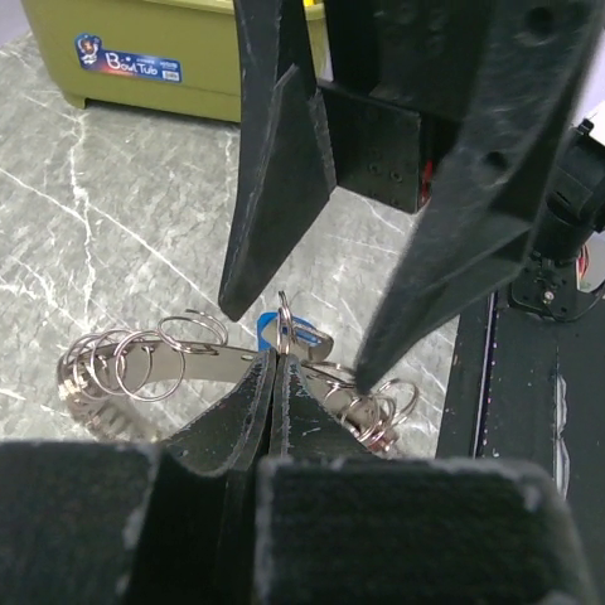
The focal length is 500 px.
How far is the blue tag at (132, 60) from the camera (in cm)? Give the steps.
True span ≈ 11.8 cm
Edge pixels: (78, 50), (180, 70)
Span in pixels = √((180 − 78)² + (70 − 50)²) = 104 px
Distance = focal length × true span / span in pixels = 500 × 11.8 / 104 = 56.7 cm
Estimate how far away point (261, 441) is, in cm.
8.4
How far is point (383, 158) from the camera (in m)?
0.186
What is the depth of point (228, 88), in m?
0.574
